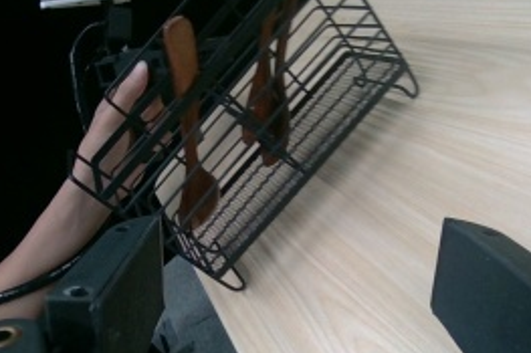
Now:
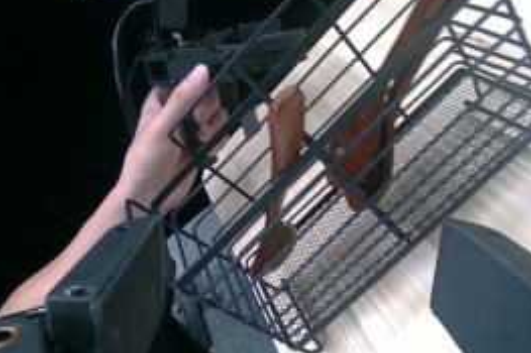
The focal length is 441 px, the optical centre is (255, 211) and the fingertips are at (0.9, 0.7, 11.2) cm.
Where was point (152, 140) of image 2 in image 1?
[102, 129]
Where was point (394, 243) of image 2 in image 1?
[289, 173]
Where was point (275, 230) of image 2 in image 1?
[195, 176]
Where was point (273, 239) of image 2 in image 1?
[194, 184]
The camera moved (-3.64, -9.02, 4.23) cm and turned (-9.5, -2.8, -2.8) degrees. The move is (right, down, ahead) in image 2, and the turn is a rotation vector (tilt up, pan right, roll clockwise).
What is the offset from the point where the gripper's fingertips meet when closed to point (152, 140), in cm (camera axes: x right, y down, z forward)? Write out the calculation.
Same point in image 1: (102, 129)
Lens distortion: small
Without the rotation = (102, 129) rotated by (9.5, 2.8, 2.8) degrees = (125, 45)
Disparity in y = 45 − 140 = -95 px
Pixels from centre = 45 − 211 = -166 px
Depth = (focal length × move down − pixels from centre × move ahead) / disparity = (441 × (-9.02) − (-166) × 4.23) / (-95) = (-3977.82 − (-702.18)) / (-95) = -3275.64 / (-95) = 34.5 cm
Right of the camera = (x − centre x) × depth / focal length = (152 − 255) × 34.5 / 441 = -8.1 cm
Down from the camera = (y − centre y) × depth / focal length = (140 − 211) × 34.5 / 441 = -5.6 cm
From the fingertips = (right, down, depth) − fingertips = (-8.1, -5.6, 34.5) − (0.9, 0.7, 11.2) = (-9.0, -6.3, 23.3) cm
Would the fingertips close on that exact spot? no
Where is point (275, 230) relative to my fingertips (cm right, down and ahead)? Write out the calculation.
Same point in image 1: (195, 176)
Lens distortion: small
Without the rotation = (195, 176) rotated by (9.5, 2.8, 2.8) degrees = (219, 99)
Disparity in y = 99 − 230 = -131 px
Pixels from centre = 99 − 211 = -112 px
Depth = (focal length × move down − pixels from centre × move ahead) / disparity = (441 × (-9.02) − (-112) × 4.23) / (-131) = (-3977.82 − (-473.76)) / (-131) = -3504.06 / (-131) = 26.7 cm
Right of the camera = (x − centre x) × depth / focal length = (275 − 255) × 26.7 / 441 = 1.2 cm
Down from the camera = (y − centre y) × depth / focal length = (230 − 211) × 26.7 / 441 = 1.2 cm
From the fingertips = (right, down, depth) − fingertips = (1.2, 1.2, 26.7) − (0.9, 0.7, 11.2) = (0.3, 0.5, 15.5) cm
Would the fingertips close on that exact spot? no
